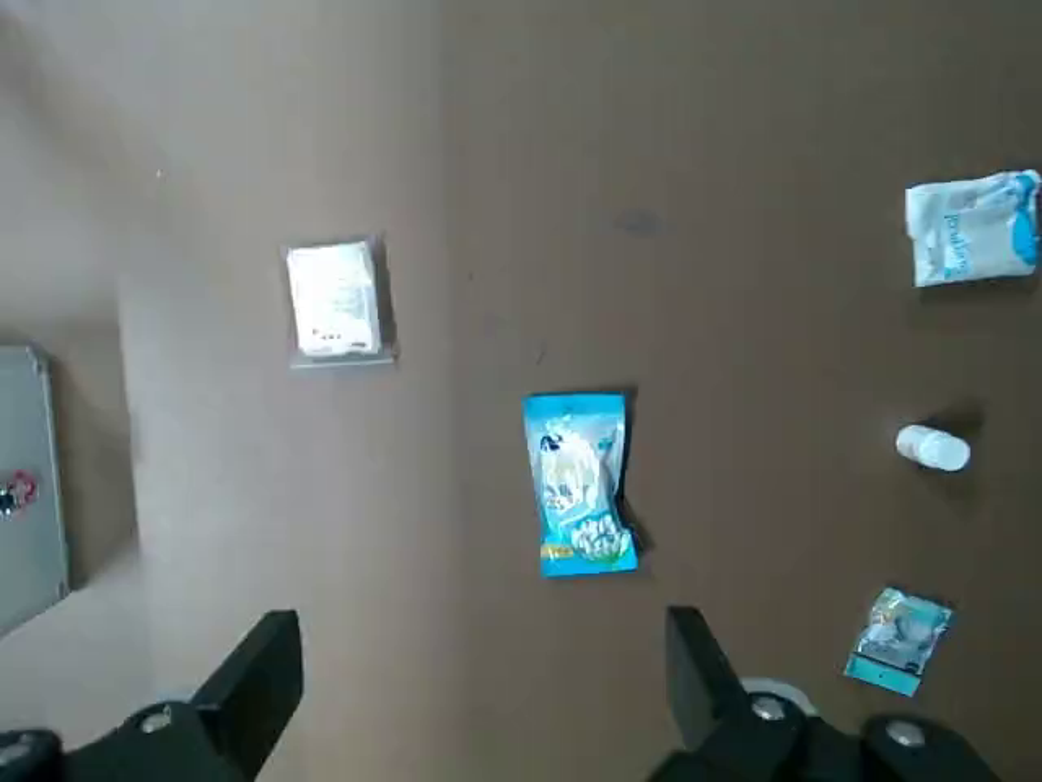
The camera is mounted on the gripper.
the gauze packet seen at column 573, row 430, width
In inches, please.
approx. 3.1 in
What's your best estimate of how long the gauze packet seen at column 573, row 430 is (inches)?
approx. 6.8 in
